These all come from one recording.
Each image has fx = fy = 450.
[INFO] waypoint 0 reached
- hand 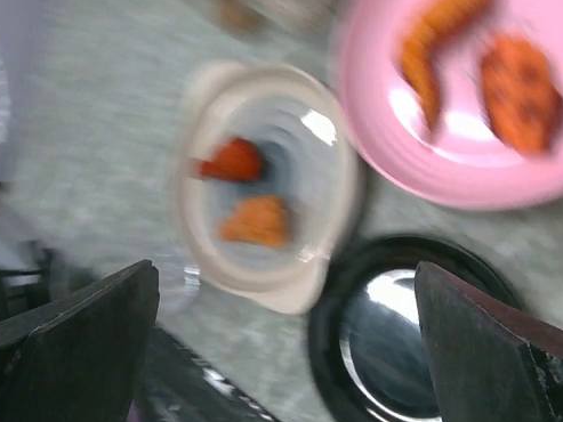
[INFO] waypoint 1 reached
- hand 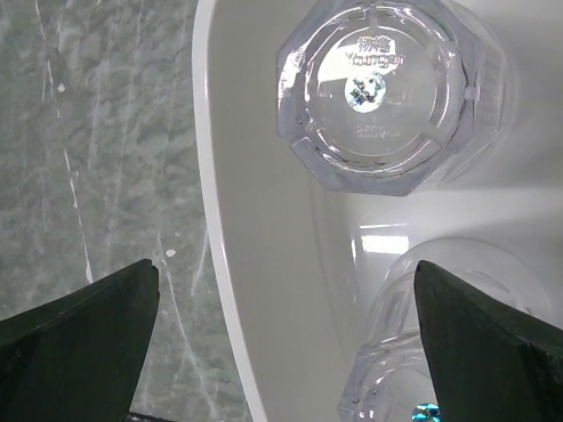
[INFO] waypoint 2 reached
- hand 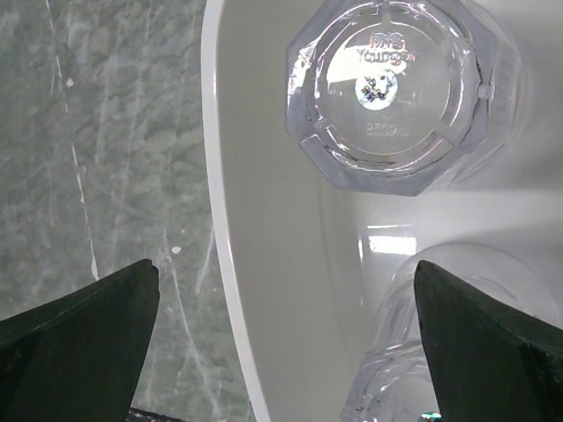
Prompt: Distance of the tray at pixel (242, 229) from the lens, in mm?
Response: The tray at pixel (242, 229) lies at roughly 187 mm from the camera.

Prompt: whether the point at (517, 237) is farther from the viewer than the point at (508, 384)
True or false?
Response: True

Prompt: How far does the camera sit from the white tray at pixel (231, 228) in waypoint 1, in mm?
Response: Looking through the camera, the white tray at pixel (231, 228) in waypoint 1 is about 187 mm away.

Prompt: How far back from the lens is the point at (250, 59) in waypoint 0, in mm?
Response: Along the camera's viewing axis, the point at (250, 59) in waypoint 0 is 400 mm out.

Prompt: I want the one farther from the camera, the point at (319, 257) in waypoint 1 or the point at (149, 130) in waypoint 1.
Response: From the camera's viewpoint, the farther of the point at (319, 257) in waypoint 1 and the point at (149, 130) in waypoint 1 is the point at (149, 130) in waypoint 1.

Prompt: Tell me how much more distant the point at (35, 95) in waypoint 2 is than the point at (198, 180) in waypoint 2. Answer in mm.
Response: From the viewpoint, the point at (35, 95) in waypoint 2 is farther than the point at (198, 180) in waypoint 2 by approximately 58 mm.

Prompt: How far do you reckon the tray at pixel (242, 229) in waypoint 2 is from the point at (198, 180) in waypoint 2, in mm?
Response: In the real scene, the tray at pixel (242, 229) in waypoint 2 and the point at (198, 180) in waypoint 2 are separated by 108 mm, point to point.

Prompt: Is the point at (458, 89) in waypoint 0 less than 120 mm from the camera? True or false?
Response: False

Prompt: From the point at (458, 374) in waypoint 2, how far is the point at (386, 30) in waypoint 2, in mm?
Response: The distance of the point at (458, 374) in waypoint 2 from the point at (386, 30) in waypoint 2 is about 95 mm.

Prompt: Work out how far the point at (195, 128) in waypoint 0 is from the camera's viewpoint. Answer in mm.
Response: Measured from the camera, the point at (195, 128) in waypoint 0 is 408 mm away.

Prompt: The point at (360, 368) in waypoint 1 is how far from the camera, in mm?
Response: The point at (360, 368) in waypoint 1 appears at a camera distance of 155 mm.

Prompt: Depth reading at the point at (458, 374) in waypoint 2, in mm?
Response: The point at (458, 374) in waypoint 2 sits 105 mm from the camera.

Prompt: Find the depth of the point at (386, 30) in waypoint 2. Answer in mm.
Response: The estimated depth of the point at (386, 30) in waypoint 2 from the camera is 128 mm.

